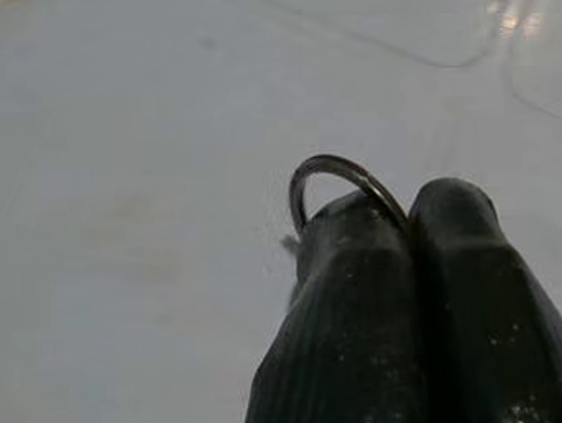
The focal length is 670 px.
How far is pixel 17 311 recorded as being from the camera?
113mm

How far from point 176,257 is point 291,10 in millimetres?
68

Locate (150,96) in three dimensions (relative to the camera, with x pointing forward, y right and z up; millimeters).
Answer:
(139, -26, 23)

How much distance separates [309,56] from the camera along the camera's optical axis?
0.142m

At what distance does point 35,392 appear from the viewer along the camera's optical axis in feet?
0.343

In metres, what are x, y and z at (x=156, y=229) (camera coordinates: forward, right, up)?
(0.119, -0.021, -0.003)

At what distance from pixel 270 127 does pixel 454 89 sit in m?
0.039

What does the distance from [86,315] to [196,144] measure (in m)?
0.038

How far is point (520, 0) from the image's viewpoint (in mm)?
148

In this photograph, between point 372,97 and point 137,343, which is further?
point 372,97

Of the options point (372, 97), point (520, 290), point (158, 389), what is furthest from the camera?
point (372, 97)

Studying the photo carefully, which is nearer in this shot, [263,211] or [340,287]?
[340,287]

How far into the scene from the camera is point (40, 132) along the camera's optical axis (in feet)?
0.446

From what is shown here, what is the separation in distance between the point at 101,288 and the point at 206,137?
35 millimetres

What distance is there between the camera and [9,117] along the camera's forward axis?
0.139 metres

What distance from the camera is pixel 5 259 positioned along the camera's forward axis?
0.391 ft

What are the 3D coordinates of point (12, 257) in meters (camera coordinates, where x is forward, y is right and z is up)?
(0.119, -0.045, -0.008)

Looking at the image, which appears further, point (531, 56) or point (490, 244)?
point (531, 56)

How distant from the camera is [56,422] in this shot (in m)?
0.102

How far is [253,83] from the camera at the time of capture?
139 mm

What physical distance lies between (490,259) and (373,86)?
72 mm

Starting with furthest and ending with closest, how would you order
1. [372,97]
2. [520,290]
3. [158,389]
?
[372,97] > [158,389] > [520,290]

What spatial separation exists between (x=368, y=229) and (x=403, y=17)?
0.072m
